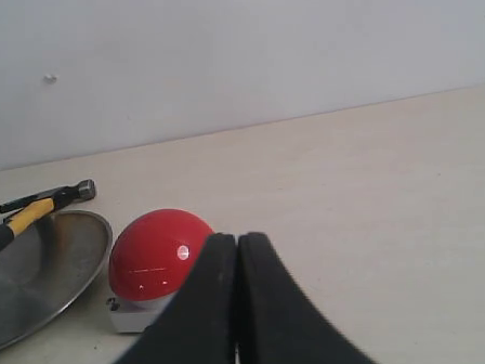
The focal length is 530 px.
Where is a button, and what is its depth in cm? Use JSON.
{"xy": [156, 254], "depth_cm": 38.3}
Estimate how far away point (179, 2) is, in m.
0.630
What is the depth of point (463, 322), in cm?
34.5
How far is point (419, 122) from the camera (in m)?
0.581
